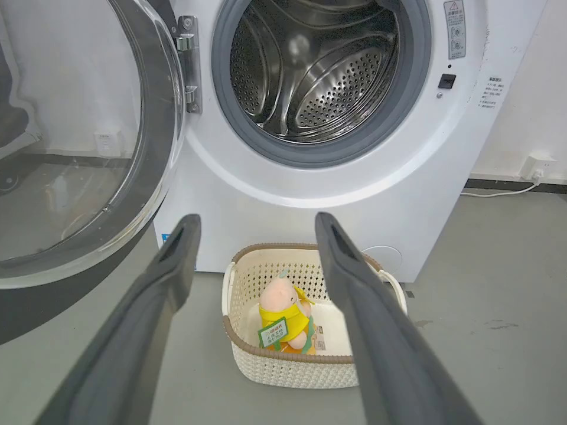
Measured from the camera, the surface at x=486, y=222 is 101.1 centimetres away.
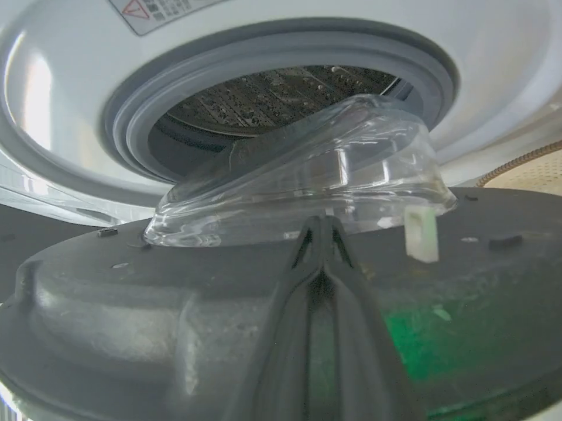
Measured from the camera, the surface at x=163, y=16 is 13.8 centimetres away.
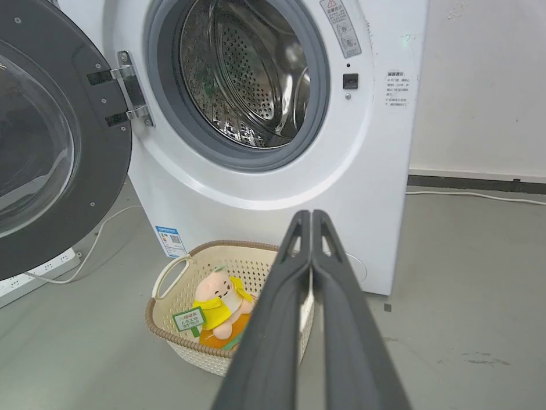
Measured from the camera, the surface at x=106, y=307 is 76.6 centimetres away.
